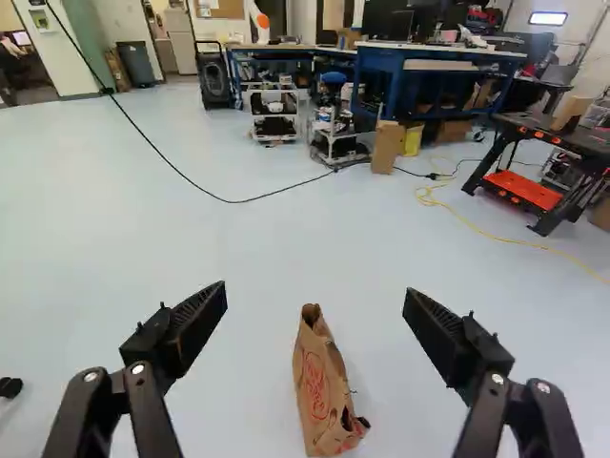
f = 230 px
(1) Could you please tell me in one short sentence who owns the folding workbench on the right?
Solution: I'm afraid the photo can't tell me who owns it.
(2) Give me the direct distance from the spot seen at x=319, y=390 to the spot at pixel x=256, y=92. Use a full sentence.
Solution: The actual distance between the spot seen at x=319, y=390 and the spot at pixel x=256, y=92 is close to 2.62 metres.
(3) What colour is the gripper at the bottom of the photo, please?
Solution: Mostly black.
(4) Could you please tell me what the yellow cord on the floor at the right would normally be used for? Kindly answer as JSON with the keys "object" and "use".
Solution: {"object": "yellow cord", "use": "carrying electrical power to tools or equipment"}
